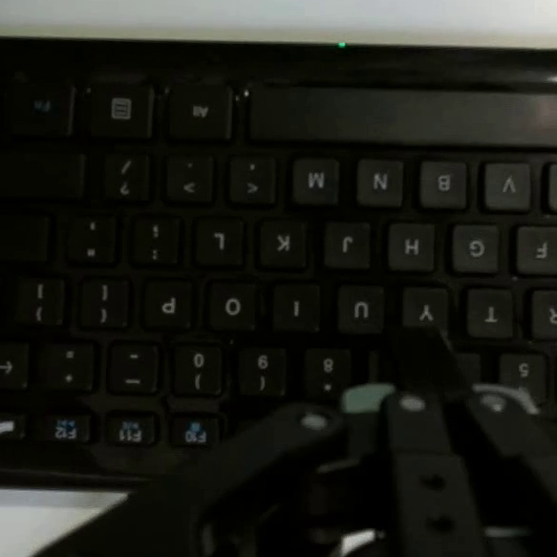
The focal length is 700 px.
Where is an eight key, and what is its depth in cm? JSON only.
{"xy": [330, 373], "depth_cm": 20.6}
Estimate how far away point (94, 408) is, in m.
0.208
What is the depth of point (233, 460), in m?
0.109
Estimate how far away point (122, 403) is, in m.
0.208
